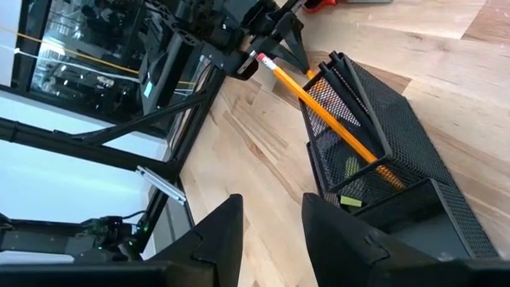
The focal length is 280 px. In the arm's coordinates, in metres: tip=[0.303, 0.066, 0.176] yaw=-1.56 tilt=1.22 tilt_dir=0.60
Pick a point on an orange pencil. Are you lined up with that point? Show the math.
Orange pencil: pixel (287, 81)
Spot straight below the gripper: (487, 257)
Gap right in the image ≈ -0.051 m
Gap up in the image ≈ 0.145 m
Image right, in the arm's axes = (cos(yaw), sin(yaw)) = (cos(-1.56), sin(-1.56)) = (0.011, -1.000)
Image up, in the arm's axes = (-sin(yaw), cos(yaw)) = (1.000, 0.011)
Move = gap right × image right + gap up × image up = -0.051 × (0.011, -1.000) + 0.145 × (1.000, 0.011) = (0.144, 0.053) m
New position = tip + move = (0.303, 0.066) + (0.144, 0.053) = (0.447, 0.119) m
Distance to move = √(0.144² + 0.053²) = 0.153 m
Lined up (within 0.02 m)? 0.153 ≥ 0.02, so no
